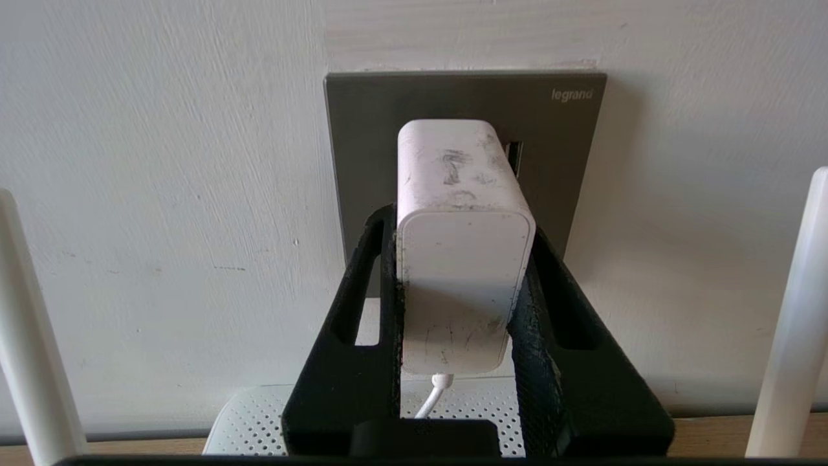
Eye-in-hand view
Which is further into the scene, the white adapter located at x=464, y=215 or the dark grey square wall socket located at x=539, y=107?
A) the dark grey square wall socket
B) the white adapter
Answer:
A
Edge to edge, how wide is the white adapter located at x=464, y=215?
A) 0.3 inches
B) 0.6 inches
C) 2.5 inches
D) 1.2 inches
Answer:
D
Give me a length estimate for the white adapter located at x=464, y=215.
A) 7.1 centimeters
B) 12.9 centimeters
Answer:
A
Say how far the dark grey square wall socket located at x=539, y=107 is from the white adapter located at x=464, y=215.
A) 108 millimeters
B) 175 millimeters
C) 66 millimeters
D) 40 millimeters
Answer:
C
